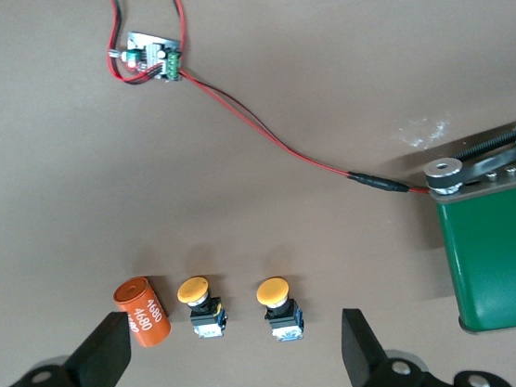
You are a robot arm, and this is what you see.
Operator: What's the distance to the yellow-capped button at (x=273, y=291) from the camera position? A rough figure will do.
Robot: 42 cm
Operator: Does the yellow-capped button at (x=273, y=291) fit in 9 cm of space side to side? (yes/no)
Robot: yes
Operator: Find the real distance, not the image one, between the orange cylinder at (x=135, y=298) and the yellow-capped button at (x=273, y=291). A rough figure will do.
Robot: 17 cm
